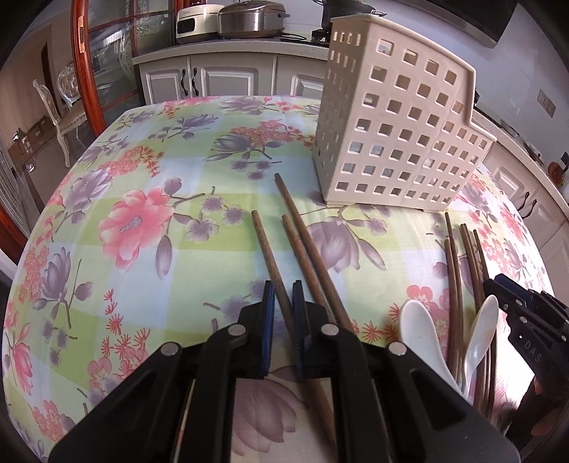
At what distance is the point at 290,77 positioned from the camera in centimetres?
57.3

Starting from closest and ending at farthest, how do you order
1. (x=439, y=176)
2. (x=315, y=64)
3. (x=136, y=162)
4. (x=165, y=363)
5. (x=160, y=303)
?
(x=165, y=363), (x=160, y=303), (x=439, y=176), (x=136, y=162), (x=315, y=64)

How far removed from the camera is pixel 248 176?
0.198m

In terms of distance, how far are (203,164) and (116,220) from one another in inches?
4.07

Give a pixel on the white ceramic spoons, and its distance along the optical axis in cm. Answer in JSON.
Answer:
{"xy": [423, 328], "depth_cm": 10.9}

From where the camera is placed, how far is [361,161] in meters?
0.146

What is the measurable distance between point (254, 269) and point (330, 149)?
0.348ft

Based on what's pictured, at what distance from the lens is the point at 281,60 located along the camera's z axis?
532mm

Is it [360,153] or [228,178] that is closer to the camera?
[360,153]

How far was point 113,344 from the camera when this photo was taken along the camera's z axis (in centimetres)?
9.8

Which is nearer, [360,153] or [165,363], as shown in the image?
[165,363]

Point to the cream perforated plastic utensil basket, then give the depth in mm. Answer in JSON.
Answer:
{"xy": [398, 135], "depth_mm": 125}

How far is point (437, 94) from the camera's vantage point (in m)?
0.094

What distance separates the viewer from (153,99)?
0.820 metres

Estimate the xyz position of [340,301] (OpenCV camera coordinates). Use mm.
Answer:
(36, 42, 131)

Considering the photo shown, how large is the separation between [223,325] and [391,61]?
0.597ft

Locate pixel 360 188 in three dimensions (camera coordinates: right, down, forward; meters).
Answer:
(0.064, -0.038, 0.171)

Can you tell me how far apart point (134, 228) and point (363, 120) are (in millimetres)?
190

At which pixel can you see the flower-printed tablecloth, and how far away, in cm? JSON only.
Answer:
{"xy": [149, 199], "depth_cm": 17.2}

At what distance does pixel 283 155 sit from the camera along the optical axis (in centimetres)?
22.5

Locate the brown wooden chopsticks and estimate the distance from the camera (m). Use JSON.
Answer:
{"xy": [453, 285], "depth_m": 0.142}
